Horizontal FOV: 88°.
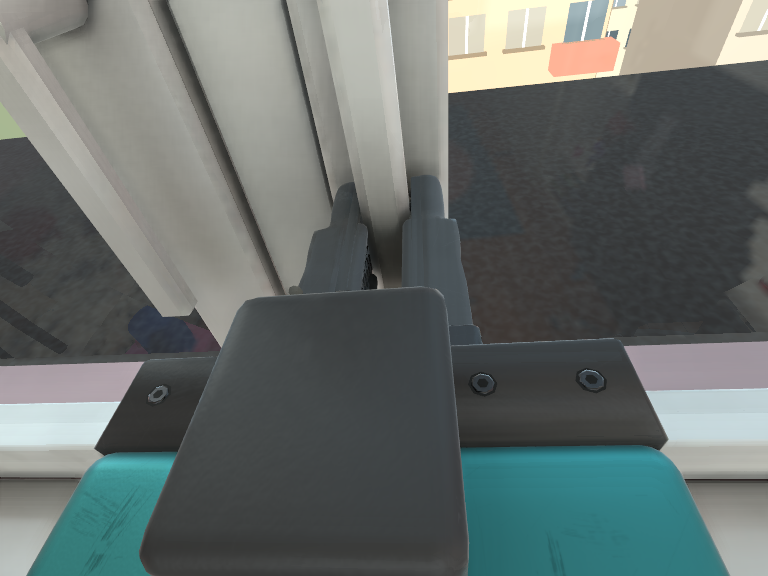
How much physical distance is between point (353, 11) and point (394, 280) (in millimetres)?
84

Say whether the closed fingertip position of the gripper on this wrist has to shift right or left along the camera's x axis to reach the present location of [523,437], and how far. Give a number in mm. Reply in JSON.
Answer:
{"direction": "right", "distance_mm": 18}

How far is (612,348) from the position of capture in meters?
0.070

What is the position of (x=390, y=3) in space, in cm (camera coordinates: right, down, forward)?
(0.2, -8.6, 11.9)

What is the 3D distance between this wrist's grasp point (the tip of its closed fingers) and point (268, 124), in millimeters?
60

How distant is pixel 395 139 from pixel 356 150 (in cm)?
1.2

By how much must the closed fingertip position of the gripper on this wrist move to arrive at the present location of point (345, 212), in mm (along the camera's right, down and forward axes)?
(-16, 5, -23)

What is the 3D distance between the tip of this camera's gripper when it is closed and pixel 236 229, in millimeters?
76

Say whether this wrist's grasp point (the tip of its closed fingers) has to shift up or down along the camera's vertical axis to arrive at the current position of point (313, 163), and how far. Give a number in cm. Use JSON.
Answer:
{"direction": "up", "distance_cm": 2.2}

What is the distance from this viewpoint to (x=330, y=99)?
0.458 ft

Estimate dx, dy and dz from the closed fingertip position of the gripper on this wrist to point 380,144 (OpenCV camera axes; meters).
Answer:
(-0.004, -0.010, -0.044)

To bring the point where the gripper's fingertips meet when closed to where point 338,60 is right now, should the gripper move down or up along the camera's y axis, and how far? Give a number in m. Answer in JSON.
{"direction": "up", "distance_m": 0.025}

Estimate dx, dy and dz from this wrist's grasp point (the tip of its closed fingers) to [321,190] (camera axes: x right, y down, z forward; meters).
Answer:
(-0.031, -0.013, 0.021)

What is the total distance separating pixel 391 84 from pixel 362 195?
0.033m

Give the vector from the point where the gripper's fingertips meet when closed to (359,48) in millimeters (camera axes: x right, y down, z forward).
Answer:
(-9, -27, -61)

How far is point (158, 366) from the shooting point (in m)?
0.081

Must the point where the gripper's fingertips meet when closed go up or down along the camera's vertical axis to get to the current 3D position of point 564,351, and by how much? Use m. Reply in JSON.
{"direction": "down", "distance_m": 0.042}

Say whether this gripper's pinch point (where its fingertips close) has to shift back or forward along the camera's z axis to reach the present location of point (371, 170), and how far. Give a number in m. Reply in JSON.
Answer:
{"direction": "back", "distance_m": 0.039}

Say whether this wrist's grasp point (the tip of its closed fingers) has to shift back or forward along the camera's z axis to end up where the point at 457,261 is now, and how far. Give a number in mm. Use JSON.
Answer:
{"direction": "back", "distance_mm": 48}

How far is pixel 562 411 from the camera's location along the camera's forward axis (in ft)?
0.206
